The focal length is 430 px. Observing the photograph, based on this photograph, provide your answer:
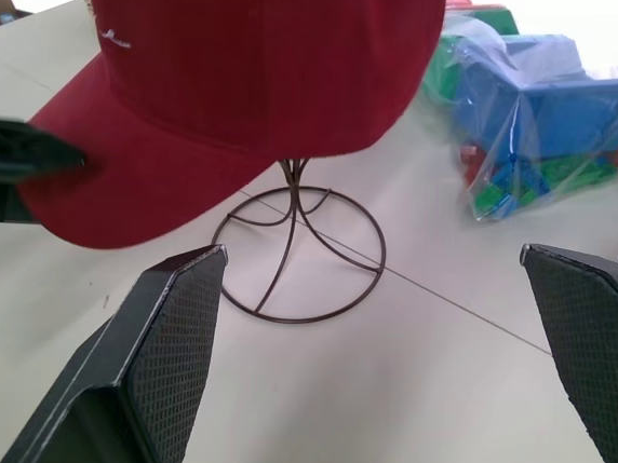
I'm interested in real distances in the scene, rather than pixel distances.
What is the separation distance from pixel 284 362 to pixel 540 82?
325 millimetres

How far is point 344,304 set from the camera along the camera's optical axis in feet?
1.127

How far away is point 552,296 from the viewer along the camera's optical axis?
0.090 meters

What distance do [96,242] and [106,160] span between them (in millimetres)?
39

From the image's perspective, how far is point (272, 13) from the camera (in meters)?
0.144

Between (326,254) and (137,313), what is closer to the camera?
(137,313)

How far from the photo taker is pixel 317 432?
27.3 centimetres

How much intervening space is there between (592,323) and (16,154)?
20.8 cm

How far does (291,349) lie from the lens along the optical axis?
0.316 meters

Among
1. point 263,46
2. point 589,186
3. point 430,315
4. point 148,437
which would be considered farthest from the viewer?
point 589,186

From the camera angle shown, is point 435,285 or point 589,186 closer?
point 435,285

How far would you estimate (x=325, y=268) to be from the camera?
1.209 ft

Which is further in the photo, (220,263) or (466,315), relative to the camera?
(466,315)

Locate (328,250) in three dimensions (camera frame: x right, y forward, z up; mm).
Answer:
(18, 382, -17)

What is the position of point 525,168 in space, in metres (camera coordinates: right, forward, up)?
(0.198, 0.386, 0.057)

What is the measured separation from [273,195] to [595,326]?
1.220 feet

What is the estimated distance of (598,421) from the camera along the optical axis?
0.245 feet

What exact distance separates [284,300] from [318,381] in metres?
0.073

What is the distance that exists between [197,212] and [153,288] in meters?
0.136

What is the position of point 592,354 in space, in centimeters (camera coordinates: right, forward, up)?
(5.1, 7.5, -2.2)

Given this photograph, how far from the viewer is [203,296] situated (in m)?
0.087

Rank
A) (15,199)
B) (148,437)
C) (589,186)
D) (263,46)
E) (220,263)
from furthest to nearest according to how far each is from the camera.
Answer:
(589,186)
(15,199)
(263,46)
(220,263)
(148,437)

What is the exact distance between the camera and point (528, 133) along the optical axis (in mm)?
376
